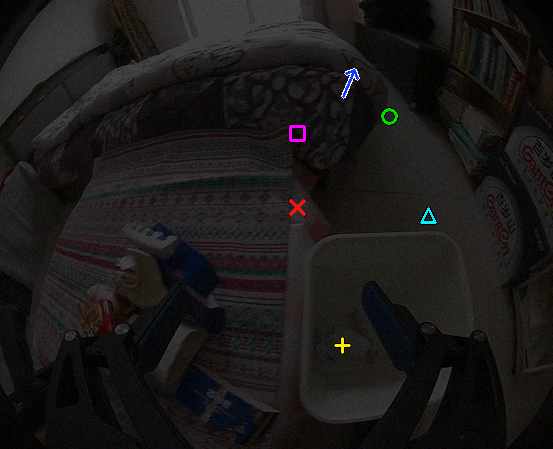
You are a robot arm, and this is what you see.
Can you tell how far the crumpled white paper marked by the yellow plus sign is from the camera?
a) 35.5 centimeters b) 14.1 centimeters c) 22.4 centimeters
a
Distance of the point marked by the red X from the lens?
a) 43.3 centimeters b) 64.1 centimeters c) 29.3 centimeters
c
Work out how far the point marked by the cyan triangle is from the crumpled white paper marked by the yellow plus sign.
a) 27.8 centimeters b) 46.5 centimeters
b
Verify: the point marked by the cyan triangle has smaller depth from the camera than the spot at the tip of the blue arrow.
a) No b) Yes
a
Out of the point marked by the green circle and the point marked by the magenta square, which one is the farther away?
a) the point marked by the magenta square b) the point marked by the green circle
b
